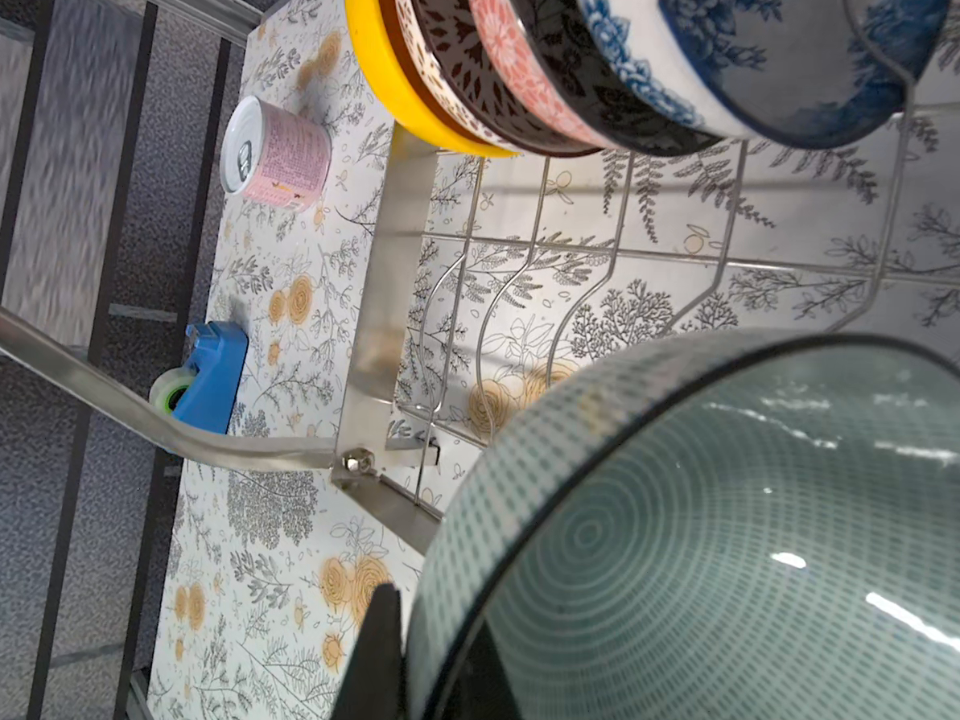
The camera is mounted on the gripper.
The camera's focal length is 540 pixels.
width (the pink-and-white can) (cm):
9.1
